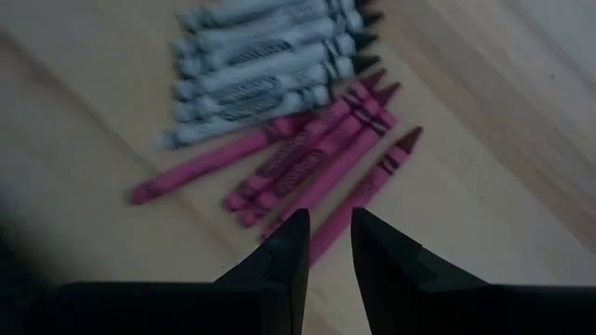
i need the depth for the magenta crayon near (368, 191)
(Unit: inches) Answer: Approximately 5.2 inches
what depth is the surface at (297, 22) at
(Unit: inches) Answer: Approximately 5.0 inches
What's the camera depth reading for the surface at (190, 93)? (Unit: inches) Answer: Approximately 5.2 inches
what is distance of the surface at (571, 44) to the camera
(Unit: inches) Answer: Approximately 5.1 inches
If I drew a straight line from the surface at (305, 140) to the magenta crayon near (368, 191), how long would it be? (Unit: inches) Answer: Approximately 1.4 inches
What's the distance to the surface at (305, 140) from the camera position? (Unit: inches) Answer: Approximately 5.1 inches
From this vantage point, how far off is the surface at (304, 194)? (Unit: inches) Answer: Approximately 5.2 inches
